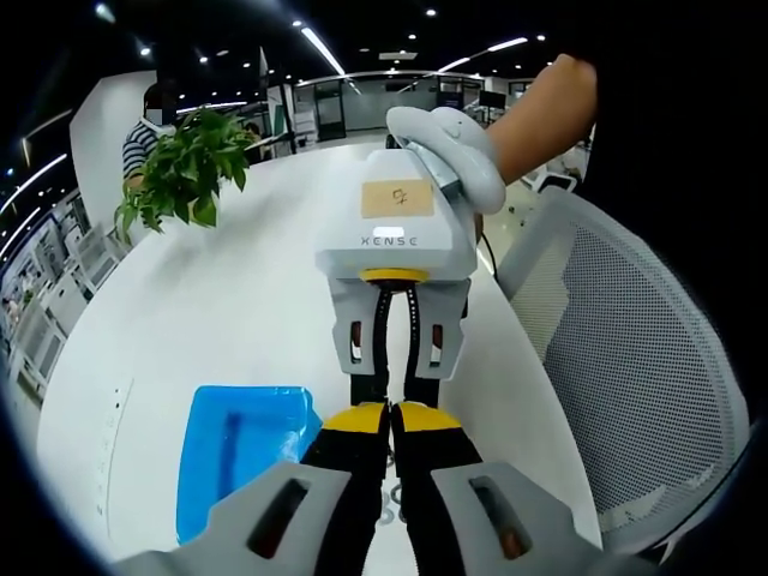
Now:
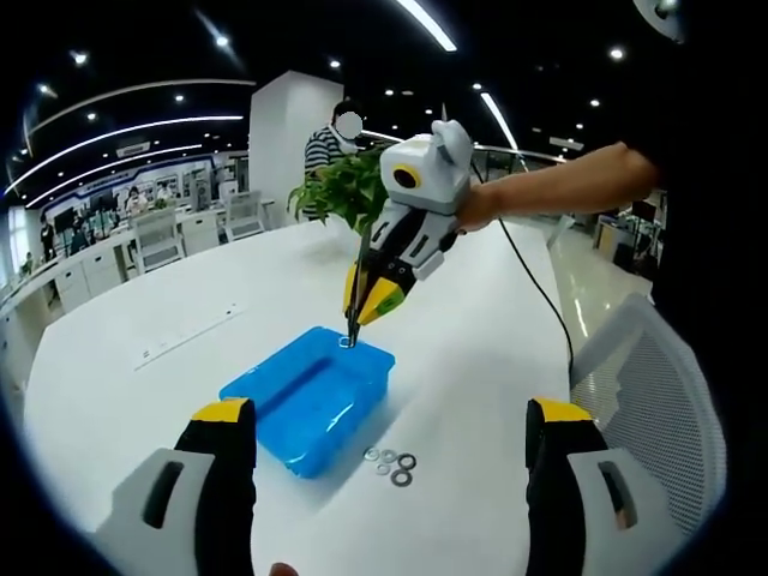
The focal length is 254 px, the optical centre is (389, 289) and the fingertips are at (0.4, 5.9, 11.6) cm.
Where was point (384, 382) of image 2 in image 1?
[311, 419]
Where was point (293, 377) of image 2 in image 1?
[219, 451]
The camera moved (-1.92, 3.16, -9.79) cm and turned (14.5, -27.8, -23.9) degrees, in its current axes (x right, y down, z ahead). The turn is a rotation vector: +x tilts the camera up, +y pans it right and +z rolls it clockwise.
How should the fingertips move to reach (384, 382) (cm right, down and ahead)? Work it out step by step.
Same point in image 1: (311, 419)
Lens distortion: large, but it has little effect on this depth
With the camera's turn undone = (311, 419) rotated by (-14.5, 27.8, 23.9) degrees = (368, 474)
Disparity in y = 474 - 382 = 92 px
Pixels from centre = 474 - 289 = 185 px
Depth = (focal length × move down - pixels from centre × move ahead) / disparity = (254 × 3.16 - 185 × (-9.79)) / 92 = (802.64 - (-1811.15)) / 92 = 2613.79 / 92 = 28.4 cm
Right of the camera ≈ -0.6 cm
Down from the camera ≈ 10.9 cm
Offset = (right, down, depth) - fingertips = (-0.6, 10.9, 28.4) - (0.4, 5.9, 11.6) = (-1.0, 5.0, 16.8) cm
If I closed now, would that point be between the fingertips? no
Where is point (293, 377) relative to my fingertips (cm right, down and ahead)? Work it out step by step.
Same point in image 1: (219, 451)
Lens distortion: too large to triangulate
Depth ≈ 29.5 cm
Right of the camera ≈ -12.3 cm
Down from the camera ≈ 11.3 cm
Offset = (right, down, depth) - fingertips = (-12.3, 11.3, 29.5) - (0.4, 5.9, 11.6) = (-12.7, 5.4, 17.9) cm
If I closed now, would that point be between the fingertips? no
